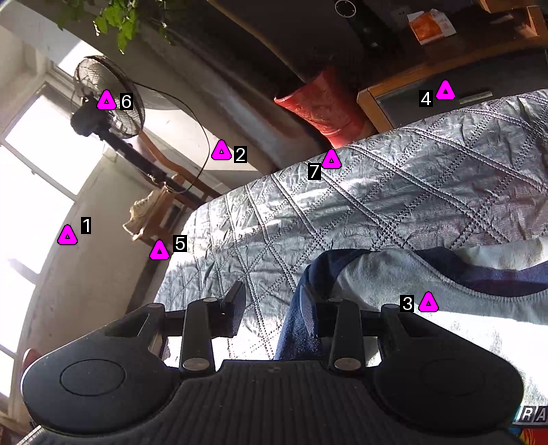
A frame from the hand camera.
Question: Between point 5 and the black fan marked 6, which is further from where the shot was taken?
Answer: point 5

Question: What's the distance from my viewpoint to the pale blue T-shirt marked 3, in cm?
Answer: 13.3

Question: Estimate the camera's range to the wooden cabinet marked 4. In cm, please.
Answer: 46.5

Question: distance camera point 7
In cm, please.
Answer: 29.5

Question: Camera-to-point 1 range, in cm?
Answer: 169.4

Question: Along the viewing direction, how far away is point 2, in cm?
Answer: 100.7

